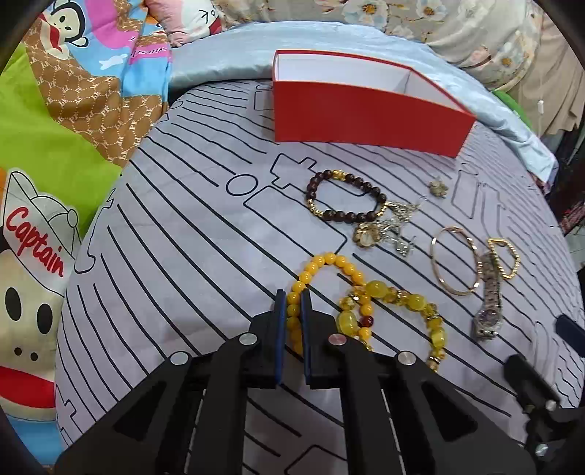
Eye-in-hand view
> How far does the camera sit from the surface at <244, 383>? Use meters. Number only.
0.061
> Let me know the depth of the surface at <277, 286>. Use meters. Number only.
0.133
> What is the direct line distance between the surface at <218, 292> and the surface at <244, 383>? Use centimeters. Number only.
7.5
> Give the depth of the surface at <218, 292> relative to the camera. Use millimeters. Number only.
129
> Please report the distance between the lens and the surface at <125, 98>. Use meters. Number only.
0.254
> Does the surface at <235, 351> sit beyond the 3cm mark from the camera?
Yes
